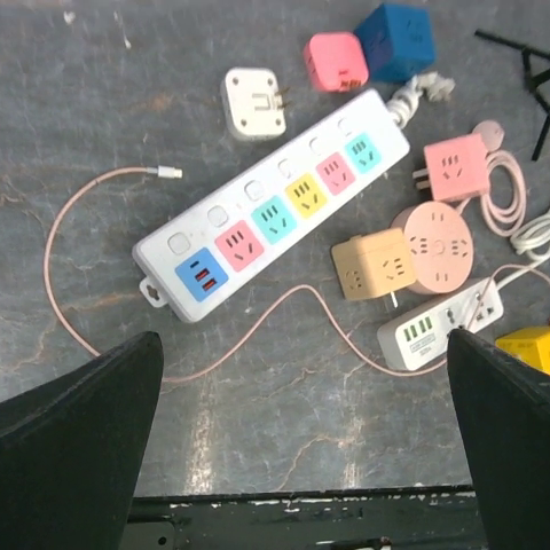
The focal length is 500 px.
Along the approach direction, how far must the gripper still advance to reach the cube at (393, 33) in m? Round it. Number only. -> 0.42
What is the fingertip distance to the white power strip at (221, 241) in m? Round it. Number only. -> 0.28
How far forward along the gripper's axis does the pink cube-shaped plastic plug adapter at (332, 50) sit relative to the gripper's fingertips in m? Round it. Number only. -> 0.43
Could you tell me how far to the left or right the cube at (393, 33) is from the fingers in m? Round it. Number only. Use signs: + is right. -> 0.09
